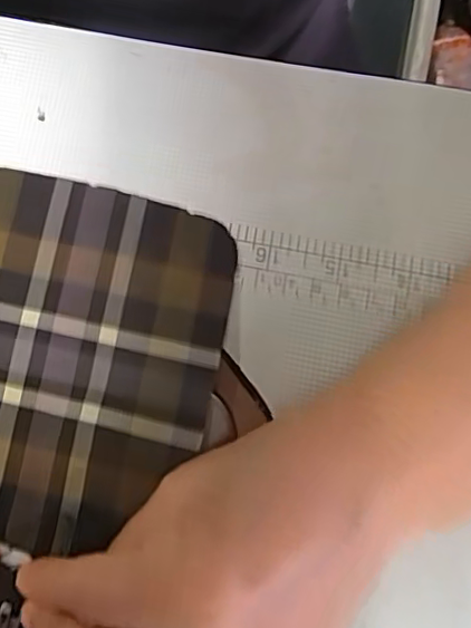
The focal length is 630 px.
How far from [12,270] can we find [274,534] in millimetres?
123

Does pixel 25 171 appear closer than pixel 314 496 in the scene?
No

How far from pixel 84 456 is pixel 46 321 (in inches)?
1.88

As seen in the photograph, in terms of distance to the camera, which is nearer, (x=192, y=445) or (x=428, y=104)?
(x=192, y=445)

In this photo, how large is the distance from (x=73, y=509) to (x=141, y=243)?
94mm

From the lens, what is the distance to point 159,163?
230 mm

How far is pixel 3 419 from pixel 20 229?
0.068 meters

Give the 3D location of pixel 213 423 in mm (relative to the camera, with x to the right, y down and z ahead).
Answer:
(-10, 36, 229)

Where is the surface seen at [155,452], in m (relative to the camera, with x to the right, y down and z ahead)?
(-0.029, 0.045, 0.218)

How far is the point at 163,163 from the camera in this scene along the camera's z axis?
230 mm

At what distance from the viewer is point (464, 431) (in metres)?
0.201

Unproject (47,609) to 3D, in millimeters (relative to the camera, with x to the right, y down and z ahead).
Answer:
(-60, 89, 203)

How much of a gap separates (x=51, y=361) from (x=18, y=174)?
7.1 cm

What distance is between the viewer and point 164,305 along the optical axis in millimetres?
229

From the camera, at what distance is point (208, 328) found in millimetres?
229

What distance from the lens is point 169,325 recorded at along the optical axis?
0.748 feet

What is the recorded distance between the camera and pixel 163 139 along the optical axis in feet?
0.756

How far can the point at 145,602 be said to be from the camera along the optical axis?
6.66 inches

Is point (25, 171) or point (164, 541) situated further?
point (25, 171)

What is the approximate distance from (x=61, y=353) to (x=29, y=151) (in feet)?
0.251

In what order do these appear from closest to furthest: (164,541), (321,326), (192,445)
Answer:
(164,541)
(192,445)
(321,326)

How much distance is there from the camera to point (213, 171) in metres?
0.233

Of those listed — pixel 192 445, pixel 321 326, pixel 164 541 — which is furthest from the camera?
pixel 321 326
